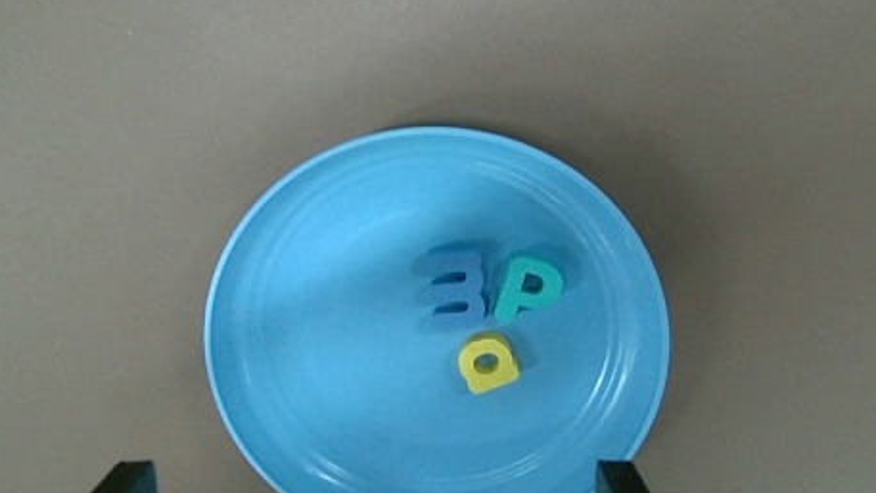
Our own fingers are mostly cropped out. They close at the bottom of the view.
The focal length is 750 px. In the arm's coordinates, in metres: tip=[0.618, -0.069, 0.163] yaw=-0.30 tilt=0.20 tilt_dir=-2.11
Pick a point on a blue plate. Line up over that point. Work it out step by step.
Blue plate: pixel (345, 399)
Where the gripper would land: (418, 235)
Offset right in the image ≈ -0.036 m
Offset up in the image ≈ -0.078 m
Image right, in the arm's axes = (cos(yaw), sin(yaw)) = (cos(-0.30), sin(-0.30)) = (0.955, -0.296)
Image up, in the arm's axes = (-sin(yaw), cos(yaw)) = (0.296, 0.955)
Move = offset right * image right + offset up * image up = -0.036 * (0.955, -0.296) + (-0.078) * (0.296, 0.955) = (-0.057, -0.064) m
New position = tip + move = (0.618, -0.069) + (-0.057, -0.064) = (0.561, -0.133) m
Length of the move = sqrt((-0.057)^2 + (-0.064)^2) = 0.086 m
Lined up already (within 0.02 m)? 0.086 >= 0.02, so no
